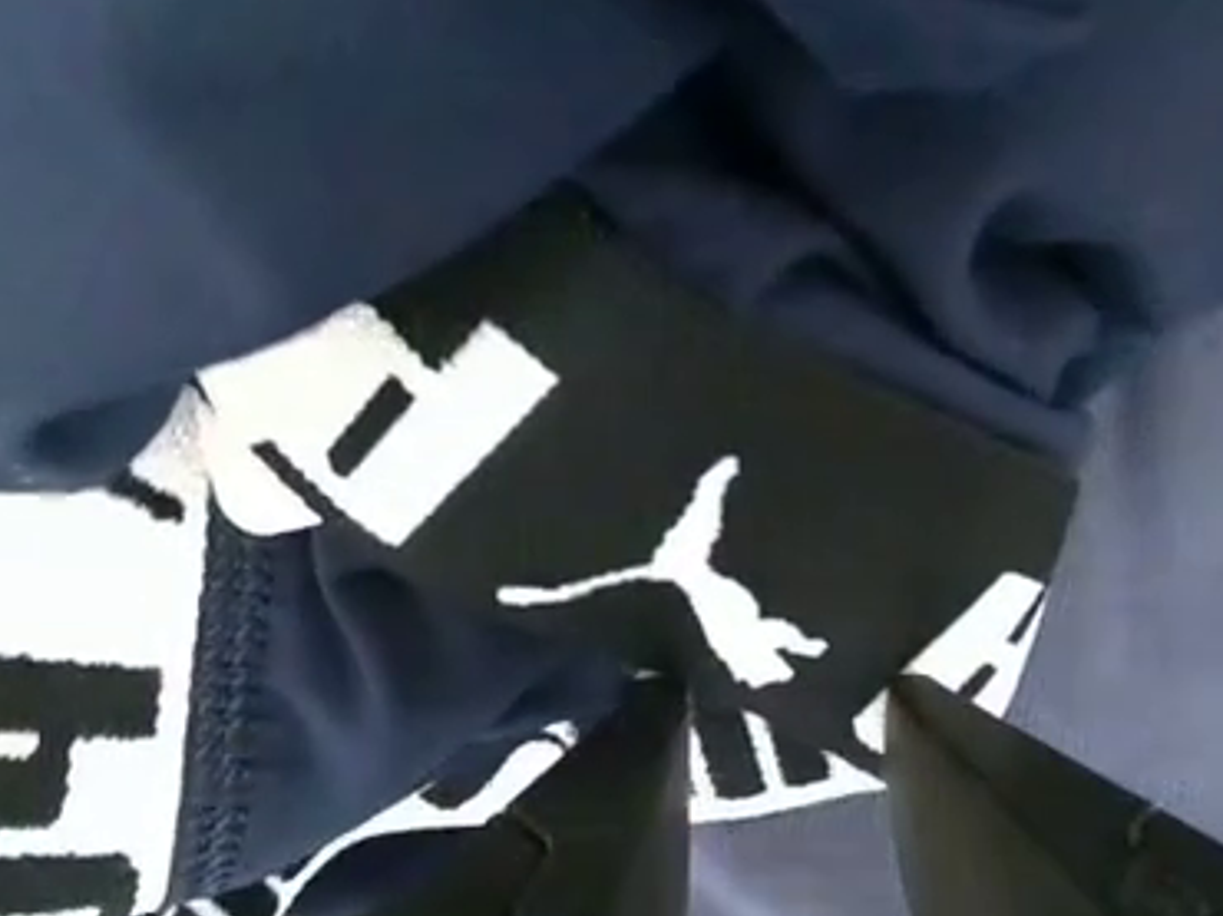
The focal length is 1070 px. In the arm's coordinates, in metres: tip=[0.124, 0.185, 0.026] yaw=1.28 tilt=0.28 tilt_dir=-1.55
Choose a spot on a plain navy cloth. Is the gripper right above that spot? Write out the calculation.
Plain navy cloth: pixel (24, 166)
Spot straight below the gripper: (782, 717)
Gap right in the image ≈ -0.053 m
Gap up in the image ≈ 0.055 m
Image right, in the arm's axes = (cos(yaw), sin(yaw)) = (cos(1.28), sin(1.28)) = (0.287, 0.958)
Image up, in the arm's axes = (-sin(yaw), cos(yaw)) = (-0.958, 0.287)
Move = gap right × image right + gap up × image up = -0.053 × (0.287, 0.958) + 0.055 × (-0.958, 0.287) = (-0.068, -0.035) m
Target = tip + move = (0.124, 0.185) + (-0.068, -0.035) = (0.056, 0.150) m
Distance to move = √((-0.068)² + (-0.035)²) = 0.076 m
Lined up (within 0.02 m)? 0.076 ≥ 0.02, so no
